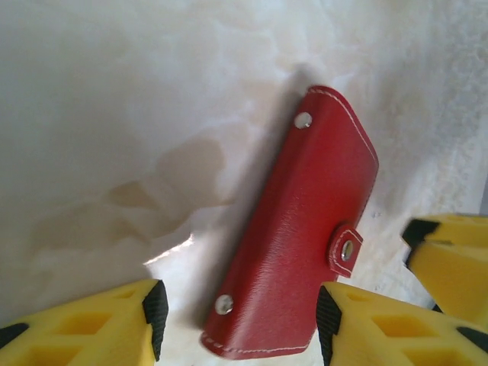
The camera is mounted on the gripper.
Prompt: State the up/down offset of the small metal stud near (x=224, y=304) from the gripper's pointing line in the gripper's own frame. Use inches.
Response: 0.4 in down

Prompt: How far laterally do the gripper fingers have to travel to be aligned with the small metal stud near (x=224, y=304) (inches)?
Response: 0.2 in left

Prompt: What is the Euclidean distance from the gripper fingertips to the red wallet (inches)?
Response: 1.4 in

